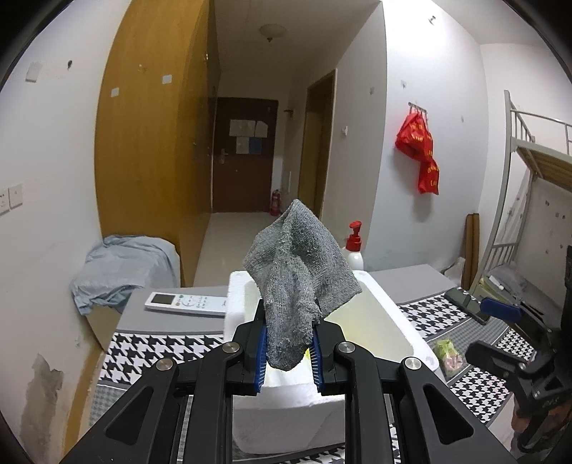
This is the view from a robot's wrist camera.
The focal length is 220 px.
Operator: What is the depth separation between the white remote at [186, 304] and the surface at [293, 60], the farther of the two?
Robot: 192.3 cm
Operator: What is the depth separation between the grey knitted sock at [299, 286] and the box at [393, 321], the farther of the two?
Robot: 9.0 cm
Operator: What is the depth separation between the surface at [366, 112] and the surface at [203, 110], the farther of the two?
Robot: 52.6 cm
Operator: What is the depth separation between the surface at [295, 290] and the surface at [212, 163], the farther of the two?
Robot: 326.3 cm
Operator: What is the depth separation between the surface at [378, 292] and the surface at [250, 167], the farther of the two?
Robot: 331.1 cm
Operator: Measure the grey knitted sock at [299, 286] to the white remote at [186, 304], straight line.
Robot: 37.1 cm
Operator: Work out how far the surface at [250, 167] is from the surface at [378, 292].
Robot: 368.9 cm
